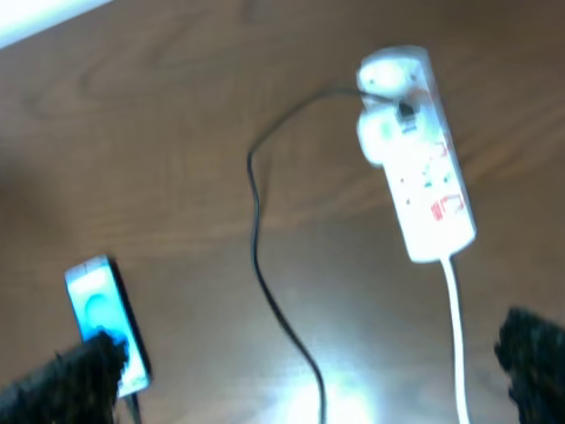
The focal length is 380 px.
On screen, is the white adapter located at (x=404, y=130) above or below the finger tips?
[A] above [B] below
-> [A] above
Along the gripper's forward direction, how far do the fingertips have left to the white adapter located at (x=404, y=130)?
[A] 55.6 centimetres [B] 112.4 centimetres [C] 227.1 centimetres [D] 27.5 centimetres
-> [D] 27.5 centimetres
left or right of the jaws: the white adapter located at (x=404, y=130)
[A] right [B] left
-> [A] right
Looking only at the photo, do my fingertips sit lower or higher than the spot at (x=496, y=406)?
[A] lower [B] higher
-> [B] higher
